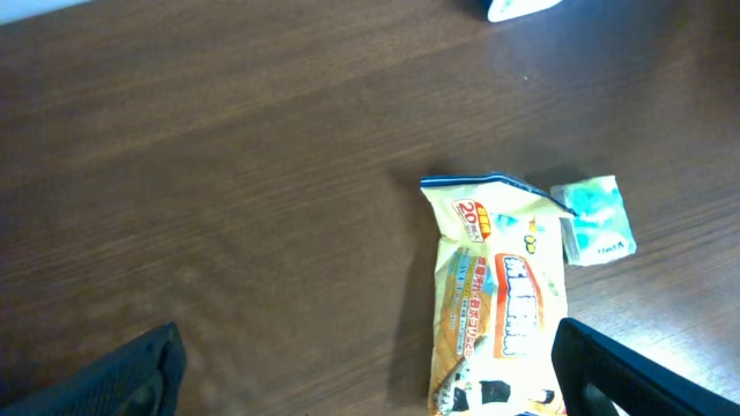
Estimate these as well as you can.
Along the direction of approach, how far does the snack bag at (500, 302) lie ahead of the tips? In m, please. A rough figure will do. 0.16 metres
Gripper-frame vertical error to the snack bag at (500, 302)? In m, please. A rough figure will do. 0.12 metres down
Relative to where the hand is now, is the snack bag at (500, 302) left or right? right
